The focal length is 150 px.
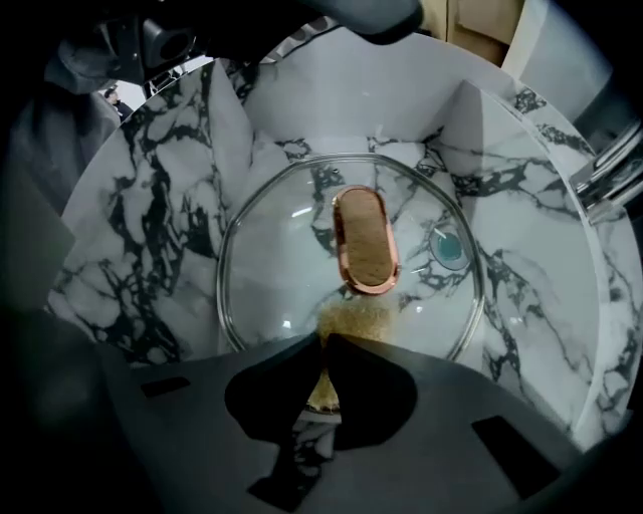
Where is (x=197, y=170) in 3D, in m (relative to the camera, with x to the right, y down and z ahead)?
(-0.131, -0.093, 0.114)

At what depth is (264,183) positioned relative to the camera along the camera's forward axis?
0.186 m

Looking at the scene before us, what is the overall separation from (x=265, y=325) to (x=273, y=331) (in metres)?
0.011

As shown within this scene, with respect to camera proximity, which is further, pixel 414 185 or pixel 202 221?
pixel 414 185

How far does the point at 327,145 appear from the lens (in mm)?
211

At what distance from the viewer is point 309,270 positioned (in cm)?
15.9

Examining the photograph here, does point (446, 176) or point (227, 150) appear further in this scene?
point (446, 176)

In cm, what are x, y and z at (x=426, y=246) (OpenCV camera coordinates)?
(11.6, -1.6, 15.4)

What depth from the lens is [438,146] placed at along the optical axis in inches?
7.48

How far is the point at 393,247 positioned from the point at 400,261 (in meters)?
0.080

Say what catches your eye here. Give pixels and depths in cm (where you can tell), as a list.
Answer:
- teal drain (444, 244): 15.3 cm
- glass pot lid (292, 252)

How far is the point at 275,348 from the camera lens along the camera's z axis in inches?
2.87

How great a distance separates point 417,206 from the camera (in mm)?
168

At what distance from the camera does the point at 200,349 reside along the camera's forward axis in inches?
4.71

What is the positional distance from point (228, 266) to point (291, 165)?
0.162 metres

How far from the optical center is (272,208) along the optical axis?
18.3 cm

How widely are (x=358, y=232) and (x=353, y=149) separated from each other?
0.649ft

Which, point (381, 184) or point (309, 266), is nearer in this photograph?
point (309, 266)
